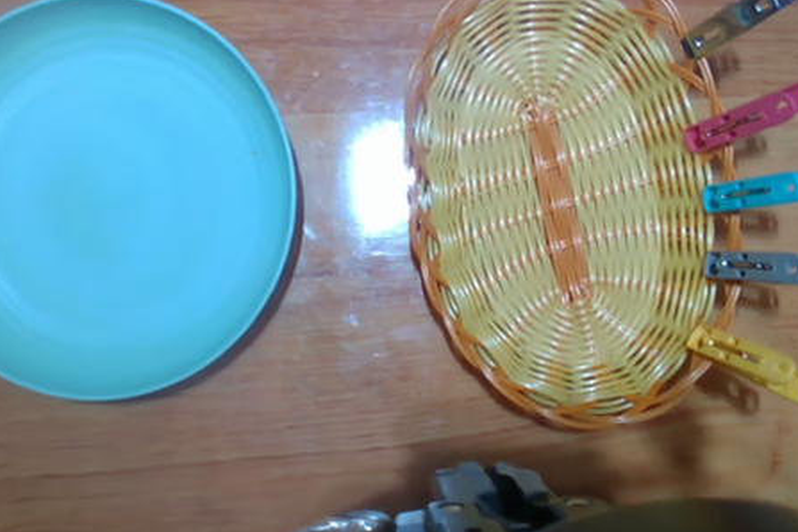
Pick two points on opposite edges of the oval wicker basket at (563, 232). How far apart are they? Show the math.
Real span ≈ 13.7 cm
Opposite edges: (413, 210), (701, 198)
Span in the image = √((701 - 413)² + (210 - 198)²) = 288 px
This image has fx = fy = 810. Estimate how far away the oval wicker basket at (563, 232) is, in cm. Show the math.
Distance from the camera = focal length × real span / span in the image = 810 × 13.7 / 288 = 38.5 cm
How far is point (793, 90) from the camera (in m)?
0.343
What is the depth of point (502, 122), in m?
0.406
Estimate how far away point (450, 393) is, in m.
0.417
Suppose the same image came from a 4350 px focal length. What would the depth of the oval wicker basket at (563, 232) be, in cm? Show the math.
Distance from the camera = focal length × real span / span in the image = 4350 × 13.7 / 288 = 206.9 cm
